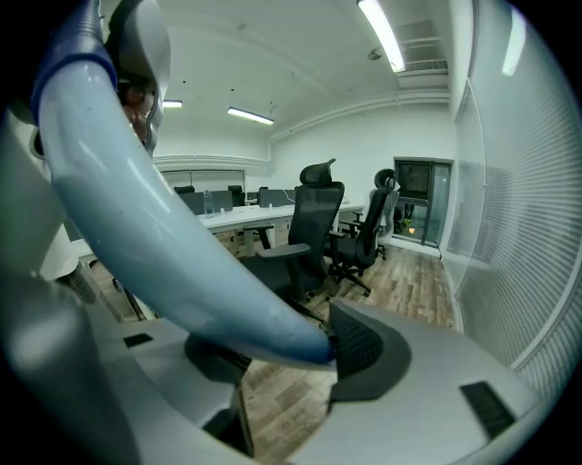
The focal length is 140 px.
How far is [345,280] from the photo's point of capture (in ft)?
5.159

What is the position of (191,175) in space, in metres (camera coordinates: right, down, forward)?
(-3.131, -1.762, 3.425)

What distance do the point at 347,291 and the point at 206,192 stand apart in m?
1.742

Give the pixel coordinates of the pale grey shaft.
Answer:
(181, 254)

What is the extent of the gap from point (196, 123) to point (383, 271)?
5453 millimetres

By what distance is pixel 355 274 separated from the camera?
1639 mm

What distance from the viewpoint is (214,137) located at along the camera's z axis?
3.179 metres

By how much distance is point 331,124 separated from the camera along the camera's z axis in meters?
2.862

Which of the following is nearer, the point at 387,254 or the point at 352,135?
the point at 387,254

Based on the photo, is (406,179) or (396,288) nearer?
(396,288)

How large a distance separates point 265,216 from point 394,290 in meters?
1.622

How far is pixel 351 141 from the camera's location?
2684 mm

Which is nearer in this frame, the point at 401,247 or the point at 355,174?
the point at 401,247

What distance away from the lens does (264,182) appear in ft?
16.168

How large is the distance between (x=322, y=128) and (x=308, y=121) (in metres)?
0.405

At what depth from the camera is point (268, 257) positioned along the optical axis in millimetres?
572

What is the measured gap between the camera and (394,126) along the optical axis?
77.97 inches

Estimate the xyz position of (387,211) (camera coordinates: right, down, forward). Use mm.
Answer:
(1422, -341, 1843)
